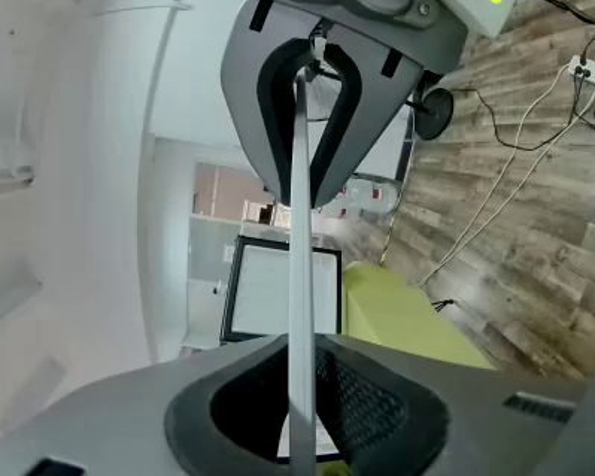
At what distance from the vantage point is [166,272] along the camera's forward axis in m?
3.222

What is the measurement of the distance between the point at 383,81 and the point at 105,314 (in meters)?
2.829

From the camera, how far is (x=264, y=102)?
0.333 feet

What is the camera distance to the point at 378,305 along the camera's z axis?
2.754 ft

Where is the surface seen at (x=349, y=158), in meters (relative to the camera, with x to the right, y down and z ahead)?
(0.028, -0.043, 0.115)

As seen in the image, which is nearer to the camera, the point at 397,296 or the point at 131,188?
the point at 397,296

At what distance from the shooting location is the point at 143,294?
1.982 metres

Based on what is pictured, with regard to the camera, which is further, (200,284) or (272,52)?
(200,284)

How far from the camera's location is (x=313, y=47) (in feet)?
0.294

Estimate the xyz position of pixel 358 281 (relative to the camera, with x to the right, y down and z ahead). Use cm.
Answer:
(27.0, 19.4, 97.3)

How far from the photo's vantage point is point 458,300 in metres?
1.092

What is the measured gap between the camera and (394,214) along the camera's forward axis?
6.030 ft

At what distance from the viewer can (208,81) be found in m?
1.350

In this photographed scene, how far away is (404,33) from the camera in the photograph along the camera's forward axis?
0.071 m

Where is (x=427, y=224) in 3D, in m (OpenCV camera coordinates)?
(0.899, -0.086, 1.430)

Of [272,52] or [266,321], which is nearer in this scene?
[272,52]

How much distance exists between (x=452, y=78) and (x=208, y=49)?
1747 millimetres

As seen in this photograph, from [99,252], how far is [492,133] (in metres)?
3.015

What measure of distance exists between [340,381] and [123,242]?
219.2cm

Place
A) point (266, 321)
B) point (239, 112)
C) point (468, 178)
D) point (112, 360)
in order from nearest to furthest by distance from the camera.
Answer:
point (239, 112) → point (266, 321) → point (468, 178) → point (112, 360)

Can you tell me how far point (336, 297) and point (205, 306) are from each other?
11.576ft

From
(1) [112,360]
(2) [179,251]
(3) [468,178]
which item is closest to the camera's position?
(3) [468,178]

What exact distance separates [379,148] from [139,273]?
2.364 meters
